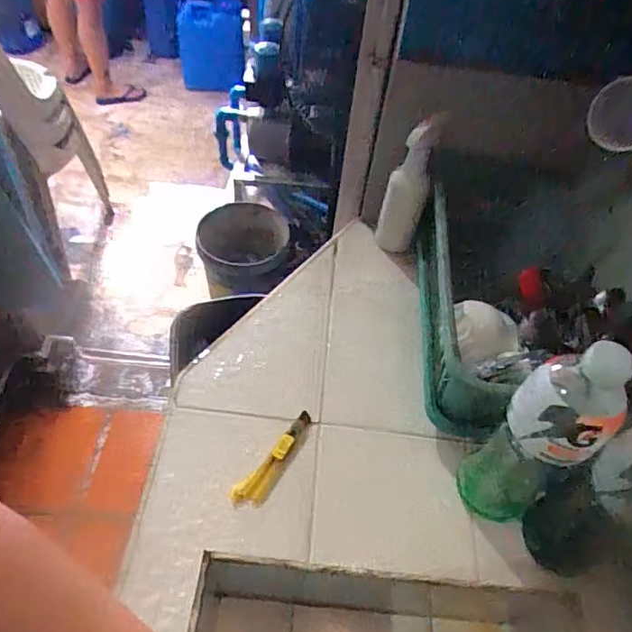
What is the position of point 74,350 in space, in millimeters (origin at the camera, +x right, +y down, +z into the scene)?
(-724, 102, 1580)

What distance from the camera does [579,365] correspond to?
1.584ft

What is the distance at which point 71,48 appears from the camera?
2.437m

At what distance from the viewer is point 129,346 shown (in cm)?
177.5

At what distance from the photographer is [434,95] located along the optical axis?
74.7 centimetres

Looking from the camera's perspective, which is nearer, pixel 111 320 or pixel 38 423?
pixel 38 423

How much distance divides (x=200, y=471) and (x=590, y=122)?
63.3cm

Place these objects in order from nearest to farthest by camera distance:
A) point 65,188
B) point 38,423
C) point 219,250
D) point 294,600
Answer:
point 294,600 → point 38,423 → point 219,250 → point 65,188

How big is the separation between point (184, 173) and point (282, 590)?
2070 millimetres

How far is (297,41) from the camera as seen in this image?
1.422m

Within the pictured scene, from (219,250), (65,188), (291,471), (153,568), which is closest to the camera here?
(153,568)

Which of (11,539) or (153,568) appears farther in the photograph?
(153,568)

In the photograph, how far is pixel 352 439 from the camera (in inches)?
28.70

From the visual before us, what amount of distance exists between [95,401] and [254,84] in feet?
3.518

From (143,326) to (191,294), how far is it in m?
0.222

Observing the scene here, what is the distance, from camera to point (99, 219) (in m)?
2.077

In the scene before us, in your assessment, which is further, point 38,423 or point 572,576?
point 38,423

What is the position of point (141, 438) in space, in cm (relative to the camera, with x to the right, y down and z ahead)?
(-49.1, 34.3, 147.9)

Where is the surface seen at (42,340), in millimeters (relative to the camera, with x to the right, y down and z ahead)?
(-790, 70, 1524)

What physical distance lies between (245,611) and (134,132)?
6.975 feet

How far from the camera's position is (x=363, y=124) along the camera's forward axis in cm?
111.6

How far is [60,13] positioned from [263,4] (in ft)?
3.109

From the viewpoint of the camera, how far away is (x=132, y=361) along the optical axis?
167.2 cm
